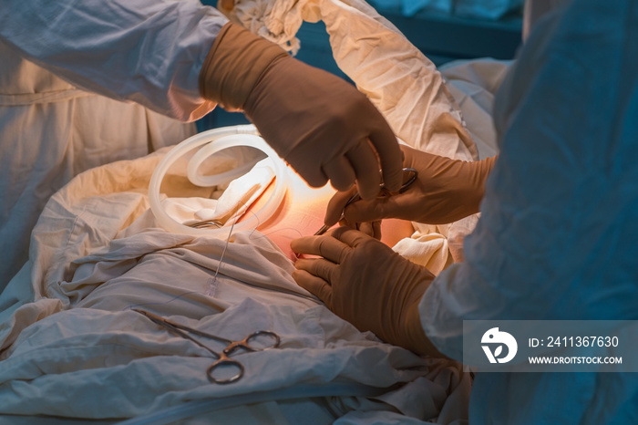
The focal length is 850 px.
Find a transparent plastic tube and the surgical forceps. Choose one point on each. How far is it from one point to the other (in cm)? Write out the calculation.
Transparent plastic tube: at (194, 163), depth ≈ 101.4 cm
Surgical forceps: at (225, 352), depth ≈ 74.6 cm
Difference across the image ≈ 19.2 cm
Depth difference = 101.4 - 74.6 = 26.8 cm
Total distance = √(difference across the image² + depth difference²) = √(19.2² + 26.8²) = 33.0 cm
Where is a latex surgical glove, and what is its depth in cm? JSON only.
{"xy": [303, 113], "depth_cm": 80.1}
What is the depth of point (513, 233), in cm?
64.0
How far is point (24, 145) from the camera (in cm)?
95.0
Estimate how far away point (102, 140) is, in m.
1.032
